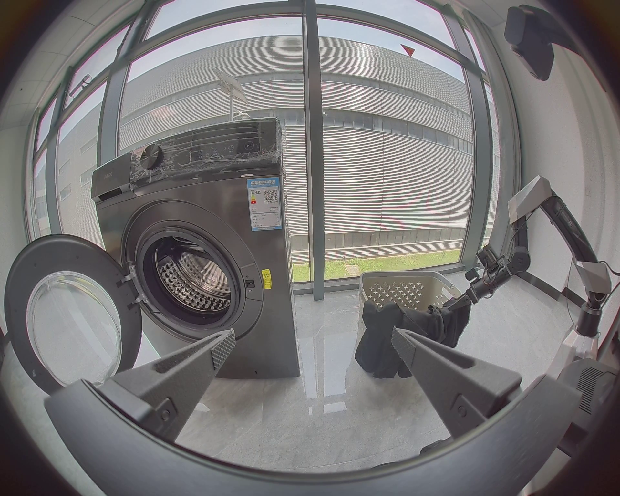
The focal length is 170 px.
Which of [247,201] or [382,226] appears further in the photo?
[382,226]

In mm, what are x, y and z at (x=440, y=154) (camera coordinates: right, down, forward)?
(955, -681, 939)

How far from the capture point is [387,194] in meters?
1.012

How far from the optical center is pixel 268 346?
47.7 cm

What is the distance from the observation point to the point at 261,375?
53.0cm

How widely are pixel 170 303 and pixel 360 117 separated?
4.215ft

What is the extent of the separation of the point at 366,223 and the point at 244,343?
94.9 centimetres

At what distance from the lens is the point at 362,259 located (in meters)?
1.163

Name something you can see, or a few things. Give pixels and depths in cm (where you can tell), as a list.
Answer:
- grey washing machine (201, 259)
- dark grey garment (377, 339): 41.5 cm
- cream laundry basket (404, 290): 67.0 cm
- drum (191, 277): 56.3 cm

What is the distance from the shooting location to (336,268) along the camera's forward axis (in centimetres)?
116.3

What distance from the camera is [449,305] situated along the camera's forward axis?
436 millimetres

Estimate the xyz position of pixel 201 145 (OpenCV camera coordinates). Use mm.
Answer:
(-223, -210, 275)

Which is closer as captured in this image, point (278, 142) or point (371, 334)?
point (278, 142)

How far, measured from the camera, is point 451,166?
97.5 cm

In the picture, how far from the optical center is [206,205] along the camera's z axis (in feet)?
1.058

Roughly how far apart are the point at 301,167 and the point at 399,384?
3.735 feet

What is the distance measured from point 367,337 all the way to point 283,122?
42.18 inches

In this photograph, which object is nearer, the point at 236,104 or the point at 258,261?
the point at 258,261
